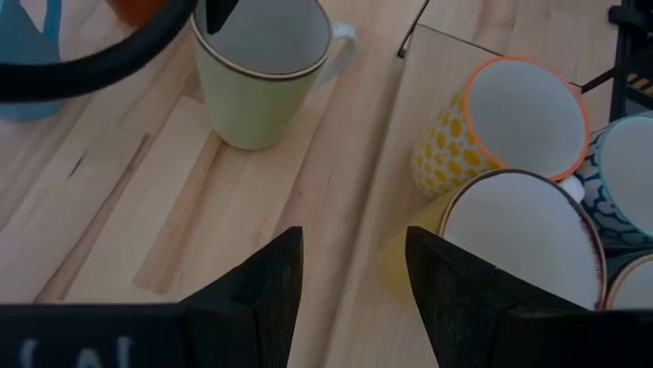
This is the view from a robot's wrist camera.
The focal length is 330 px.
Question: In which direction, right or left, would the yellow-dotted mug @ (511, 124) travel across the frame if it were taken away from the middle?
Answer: right

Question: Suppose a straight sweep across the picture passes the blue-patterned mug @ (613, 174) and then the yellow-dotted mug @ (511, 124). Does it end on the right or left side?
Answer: left

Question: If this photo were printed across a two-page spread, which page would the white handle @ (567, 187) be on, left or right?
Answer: right

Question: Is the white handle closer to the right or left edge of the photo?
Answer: right

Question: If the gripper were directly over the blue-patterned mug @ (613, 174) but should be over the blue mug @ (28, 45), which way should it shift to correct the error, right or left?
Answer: left

